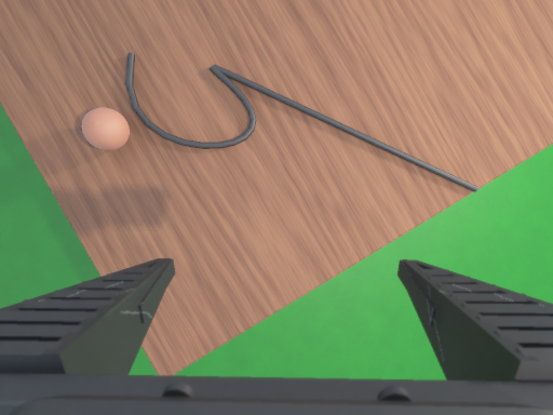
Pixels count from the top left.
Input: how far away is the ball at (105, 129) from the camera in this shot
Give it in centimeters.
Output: 27.1 cm
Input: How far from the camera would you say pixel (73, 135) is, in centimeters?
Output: 30.6 cm
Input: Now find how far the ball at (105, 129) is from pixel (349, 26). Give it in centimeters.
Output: 27.1 cm
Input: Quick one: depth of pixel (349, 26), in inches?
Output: 12.8 in
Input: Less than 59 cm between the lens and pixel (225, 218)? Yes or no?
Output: yes
